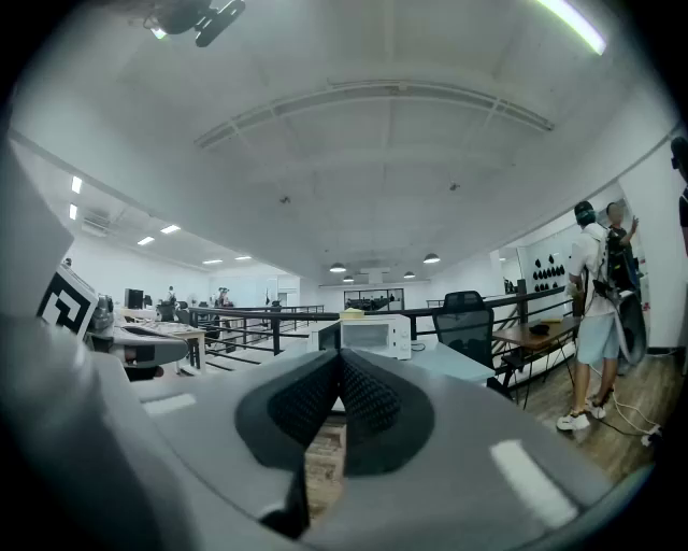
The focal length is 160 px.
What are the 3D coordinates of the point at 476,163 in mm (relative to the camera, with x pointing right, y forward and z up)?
(2785, 2416, 2184)

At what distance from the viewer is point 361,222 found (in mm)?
4473

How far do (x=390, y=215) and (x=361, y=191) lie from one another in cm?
116.6

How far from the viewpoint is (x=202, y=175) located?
2.073 metres

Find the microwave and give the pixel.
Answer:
(370, 334)

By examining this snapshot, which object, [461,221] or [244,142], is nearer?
[244,142]

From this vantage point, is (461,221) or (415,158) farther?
(461,221)

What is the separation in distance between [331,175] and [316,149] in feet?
2.252

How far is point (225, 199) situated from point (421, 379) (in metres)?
3.722

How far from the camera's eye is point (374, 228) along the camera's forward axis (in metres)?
4.711

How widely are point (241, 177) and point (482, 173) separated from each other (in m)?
5.064

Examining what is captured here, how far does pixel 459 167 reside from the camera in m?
2.614

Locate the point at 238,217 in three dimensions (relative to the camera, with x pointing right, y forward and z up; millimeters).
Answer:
(-2205, 3071, 1097)

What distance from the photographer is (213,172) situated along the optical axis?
2194 millimetres

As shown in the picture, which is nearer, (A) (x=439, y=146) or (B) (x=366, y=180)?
(A) (x=439, y=146)

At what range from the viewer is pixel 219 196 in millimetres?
2516

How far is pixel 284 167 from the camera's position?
2719mm

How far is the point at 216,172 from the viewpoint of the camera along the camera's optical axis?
224.0cm
